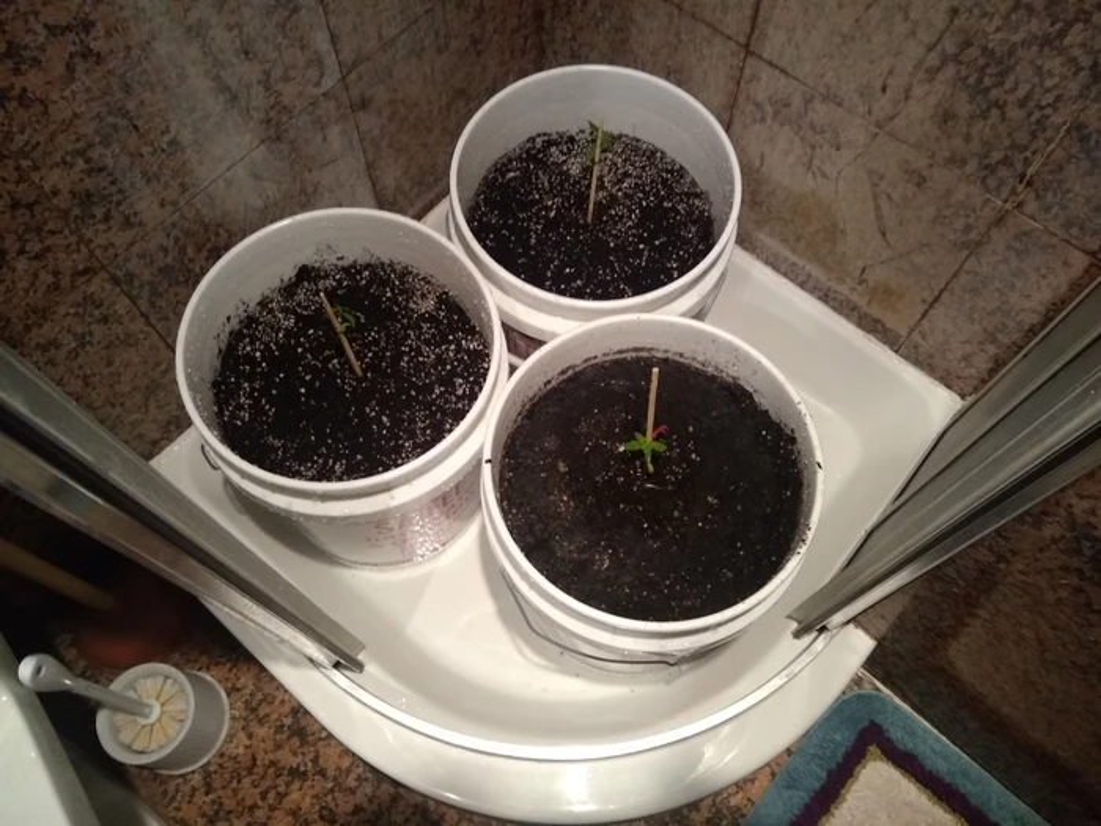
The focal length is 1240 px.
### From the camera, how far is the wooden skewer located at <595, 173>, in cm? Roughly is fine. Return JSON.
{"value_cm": 123}

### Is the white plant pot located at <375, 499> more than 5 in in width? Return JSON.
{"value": true}

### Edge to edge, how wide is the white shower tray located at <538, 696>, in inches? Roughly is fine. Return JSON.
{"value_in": 28}

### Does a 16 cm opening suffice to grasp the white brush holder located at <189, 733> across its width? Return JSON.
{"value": true}

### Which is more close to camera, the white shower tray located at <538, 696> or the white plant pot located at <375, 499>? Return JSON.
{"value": "white plant pot"}

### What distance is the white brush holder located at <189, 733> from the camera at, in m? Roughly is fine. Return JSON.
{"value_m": 1.25}

